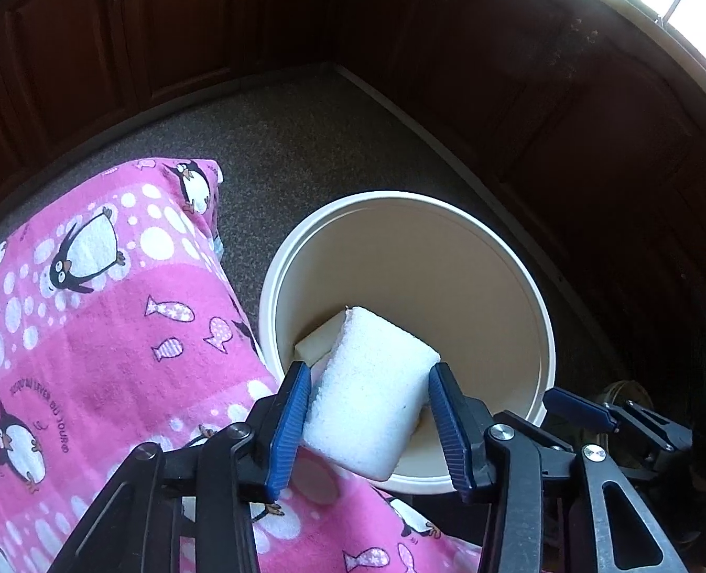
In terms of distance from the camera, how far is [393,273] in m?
0.39

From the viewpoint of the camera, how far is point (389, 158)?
1.00 metres

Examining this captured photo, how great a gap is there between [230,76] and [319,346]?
3.504 feet

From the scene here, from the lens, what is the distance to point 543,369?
261 mm

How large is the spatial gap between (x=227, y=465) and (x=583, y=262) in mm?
985

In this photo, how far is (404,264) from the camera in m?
0.38

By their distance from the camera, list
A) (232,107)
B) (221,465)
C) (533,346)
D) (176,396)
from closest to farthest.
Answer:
(221,465), (176,396), (533,346), (232,107)

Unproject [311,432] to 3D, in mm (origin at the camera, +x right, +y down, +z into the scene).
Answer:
(-14, 49, 101)

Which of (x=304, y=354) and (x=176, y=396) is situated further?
(x=304, y=354)

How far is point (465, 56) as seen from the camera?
28.51 inches

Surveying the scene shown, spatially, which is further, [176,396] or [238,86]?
[238,86]

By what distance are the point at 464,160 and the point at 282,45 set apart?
799 millimetres

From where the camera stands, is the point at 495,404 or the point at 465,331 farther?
the point at 465,331

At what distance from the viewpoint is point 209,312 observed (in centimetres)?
14.3

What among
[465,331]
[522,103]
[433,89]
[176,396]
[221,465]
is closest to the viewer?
[221,465]

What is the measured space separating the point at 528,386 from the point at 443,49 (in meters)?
0.96

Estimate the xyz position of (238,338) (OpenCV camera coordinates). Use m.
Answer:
(-0.056, 0.025, 0.151)

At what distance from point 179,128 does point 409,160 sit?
80.6cm

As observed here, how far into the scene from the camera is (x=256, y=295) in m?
0.71

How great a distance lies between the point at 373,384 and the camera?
0.11 metres

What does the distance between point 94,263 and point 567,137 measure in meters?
0.91

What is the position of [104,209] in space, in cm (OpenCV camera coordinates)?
(-14.7, -4.6, 14.5)

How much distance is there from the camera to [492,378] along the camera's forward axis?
1.118 ft
